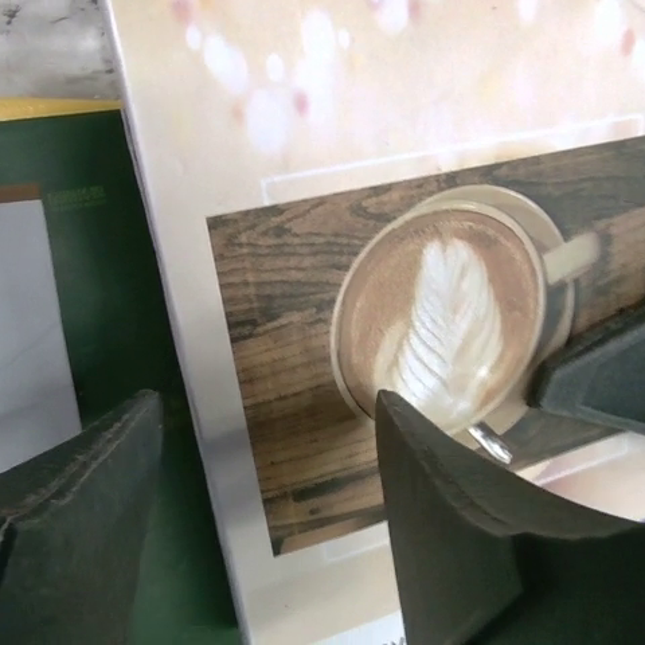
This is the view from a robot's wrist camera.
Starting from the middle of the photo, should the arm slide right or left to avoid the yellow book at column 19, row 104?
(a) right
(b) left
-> (a)
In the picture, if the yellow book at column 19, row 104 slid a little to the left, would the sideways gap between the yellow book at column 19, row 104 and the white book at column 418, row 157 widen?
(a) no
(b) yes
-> (b)
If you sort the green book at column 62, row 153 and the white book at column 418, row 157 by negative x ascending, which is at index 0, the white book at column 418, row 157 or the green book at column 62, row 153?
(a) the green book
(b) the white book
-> (b)
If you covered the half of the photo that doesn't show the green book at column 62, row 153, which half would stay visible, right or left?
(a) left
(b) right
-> (a)
